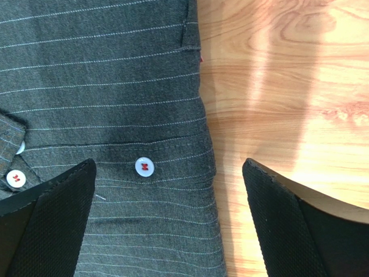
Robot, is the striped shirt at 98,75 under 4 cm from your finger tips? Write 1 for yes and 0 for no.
0
